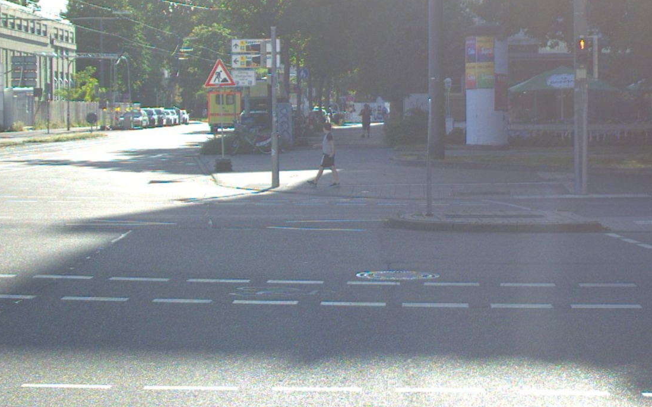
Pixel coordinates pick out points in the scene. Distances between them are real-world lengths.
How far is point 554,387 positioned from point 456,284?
6.53 meters

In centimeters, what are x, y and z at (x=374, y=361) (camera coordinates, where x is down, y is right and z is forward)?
(99, 31, 1293)

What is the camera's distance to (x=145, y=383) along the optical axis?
39.1 feet

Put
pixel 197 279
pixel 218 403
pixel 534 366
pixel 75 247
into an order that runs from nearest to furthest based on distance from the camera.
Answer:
pixel 218 403
pixel 534 366
pixel 197 279
pixel 75 247

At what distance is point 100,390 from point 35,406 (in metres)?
0.77

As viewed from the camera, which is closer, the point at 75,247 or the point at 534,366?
the point at 534,366

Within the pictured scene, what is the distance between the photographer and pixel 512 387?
11.8m

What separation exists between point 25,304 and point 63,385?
4.52m

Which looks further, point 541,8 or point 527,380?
point 541,8

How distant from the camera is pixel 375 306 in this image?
16.4m

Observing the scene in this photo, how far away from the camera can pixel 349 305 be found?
16415mm

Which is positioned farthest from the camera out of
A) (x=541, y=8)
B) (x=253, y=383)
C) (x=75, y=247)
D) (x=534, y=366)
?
(x=541, y=8)

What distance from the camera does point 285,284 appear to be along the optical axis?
18166mm

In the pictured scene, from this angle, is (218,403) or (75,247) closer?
(218,403)

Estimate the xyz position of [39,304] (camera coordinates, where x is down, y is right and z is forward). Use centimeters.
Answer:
(79, -225, 1618)

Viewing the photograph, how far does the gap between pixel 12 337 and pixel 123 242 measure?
28.6 feet

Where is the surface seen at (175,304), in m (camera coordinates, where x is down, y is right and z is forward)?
(0.80, -1.20, 16.31)

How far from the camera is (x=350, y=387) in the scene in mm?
11754

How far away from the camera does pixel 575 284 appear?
18281mm

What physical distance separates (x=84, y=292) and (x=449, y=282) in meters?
3.49

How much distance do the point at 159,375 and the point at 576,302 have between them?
5.62m

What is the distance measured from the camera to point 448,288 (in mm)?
17941

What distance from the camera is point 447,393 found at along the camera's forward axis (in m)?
11.5
